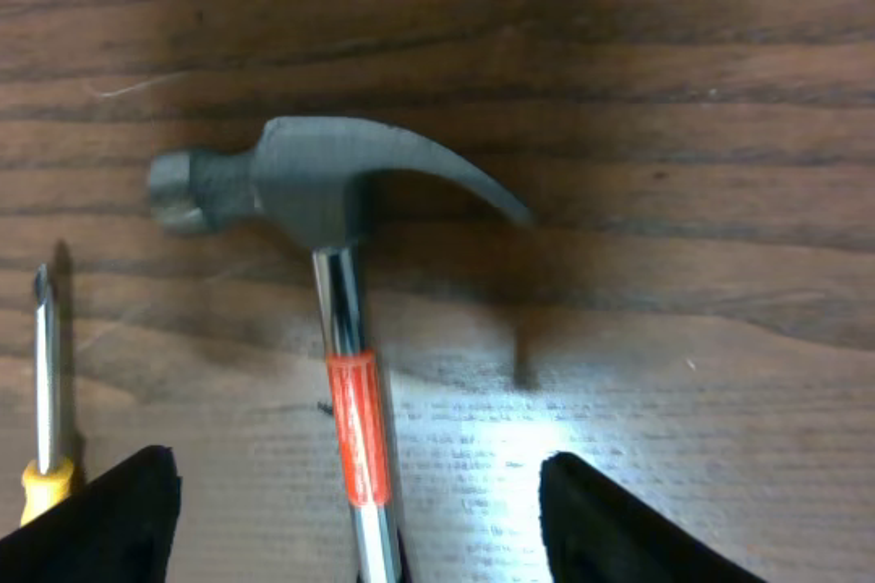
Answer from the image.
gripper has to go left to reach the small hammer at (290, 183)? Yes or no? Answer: Yes
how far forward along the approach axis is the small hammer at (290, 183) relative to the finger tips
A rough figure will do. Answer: Approximately 2 cm
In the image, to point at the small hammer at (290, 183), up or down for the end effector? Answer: Up
